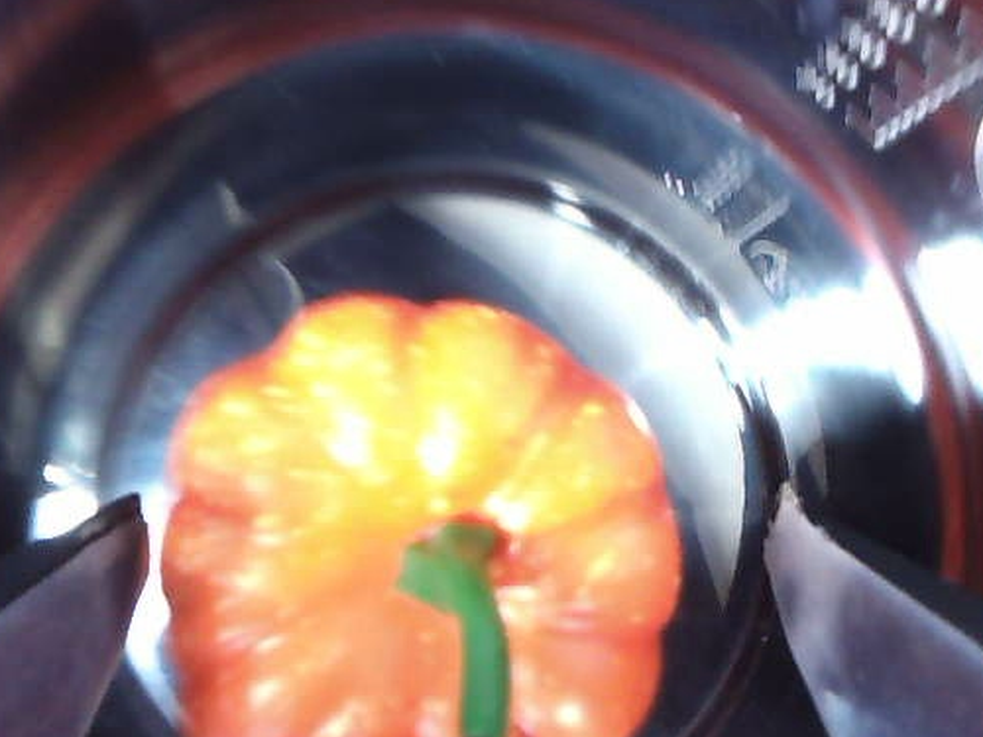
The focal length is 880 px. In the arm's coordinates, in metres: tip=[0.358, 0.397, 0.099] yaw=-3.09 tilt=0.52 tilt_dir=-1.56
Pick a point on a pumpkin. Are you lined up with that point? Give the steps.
Pumpkin: pixel (423, 557)
Spot straight below the gripper: (461, 518)
Offset right in the image ≈ -0.005 m
Offset up in the image ≈ -0.003 m
Image right, in the arm's axes = (cos(yaw), sin(yaw)) = (cos(-3.09), sin(-3.09)) = (-0.999, -0.052)
Image up, in the arm's axes = (-sin(yaw), cos(yaw)) = (0.052, -0.999)
Move = offset right × image right + offset up × image up = -0.005 × (-0.999, -0.052) + (-0.003) × (0.052, -0.999) = (0.005, 0.003) m
Target = tip + move = (0.358, 0.397) + (0.005, 0.003) = (0.363, 0.400) m
Length of the move = √(0.005² + 0.003²) = 0.006 m
Lined up (within 0.02 m)? 0.006 < 0.02, so yes
